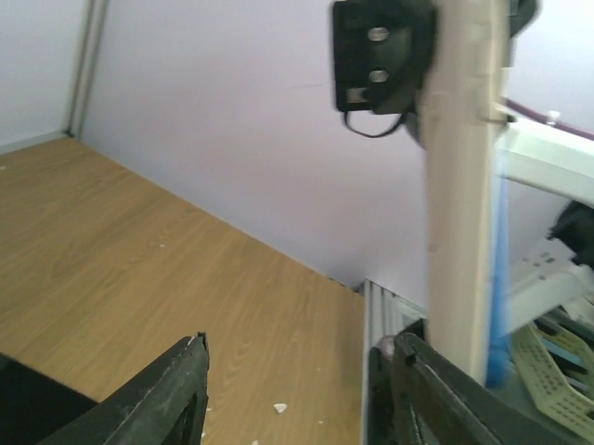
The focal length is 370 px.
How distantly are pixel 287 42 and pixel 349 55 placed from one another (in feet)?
1.621

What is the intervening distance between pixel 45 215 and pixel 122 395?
591 mm

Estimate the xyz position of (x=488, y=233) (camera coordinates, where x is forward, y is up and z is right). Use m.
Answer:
(0.101, -0.002, 0.054)

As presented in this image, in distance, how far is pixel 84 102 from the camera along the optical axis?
760 millimetres

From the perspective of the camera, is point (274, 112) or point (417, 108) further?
point (274, 112)

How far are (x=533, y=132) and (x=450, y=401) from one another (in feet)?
1.073

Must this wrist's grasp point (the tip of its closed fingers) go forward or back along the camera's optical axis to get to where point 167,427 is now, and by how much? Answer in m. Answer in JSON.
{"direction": "back", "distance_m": 0.020}

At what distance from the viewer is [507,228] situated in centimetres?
70.9

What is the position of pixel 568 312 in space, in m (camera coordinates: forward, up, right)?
(1.198, -0.288, 0.908)

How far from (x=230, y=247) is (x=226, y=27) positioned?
40.3 cm

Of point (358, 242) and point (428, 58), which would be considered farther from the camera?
point (358, 242)

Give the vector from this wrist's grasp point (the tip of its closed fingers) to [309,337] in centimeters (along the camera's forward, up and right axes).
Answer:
(50.6, -15.0, 2.2)

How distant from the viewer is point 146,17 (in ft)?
2.205

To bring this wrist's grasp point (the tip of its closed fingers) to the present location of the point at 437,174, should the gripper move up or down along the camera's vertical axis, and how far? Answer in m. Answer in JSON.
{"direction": "up", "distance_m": 0.051}

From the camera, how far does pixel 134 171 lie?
2.448 feet

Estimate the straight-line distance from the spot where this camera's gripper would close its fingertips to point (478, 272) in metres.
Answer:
0.055

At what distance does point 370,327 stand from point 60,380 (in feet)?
1.663

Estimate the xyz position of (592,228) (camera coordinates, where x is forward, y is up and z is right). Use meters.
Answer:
(0.394, -0.002, 0.325)

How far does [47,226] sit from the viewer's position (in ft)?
1.729

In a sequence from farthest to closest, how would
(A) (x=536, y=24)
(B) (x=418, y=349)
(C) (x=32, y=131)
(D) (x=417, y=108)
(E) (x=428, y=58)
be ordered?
(C) (x=32, y=131)
(A) (x=536, y=24)
(D) (x=417, y=108)
(E) (x=428, y=58)
(B) (x=418, y=349)

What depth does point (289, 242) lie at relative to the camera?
821mm

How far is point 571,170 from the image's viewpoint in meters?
0.330

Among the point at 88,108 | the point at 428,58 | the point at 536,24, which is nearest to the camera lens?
the point at 428,58

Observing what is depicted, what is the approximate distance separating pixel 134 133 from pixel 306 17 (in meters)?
0.426

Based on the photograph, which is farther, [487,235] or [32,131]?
[32,131]

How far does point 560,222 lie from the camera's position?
16.94 inches

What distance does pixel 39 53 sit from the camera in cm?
62.2
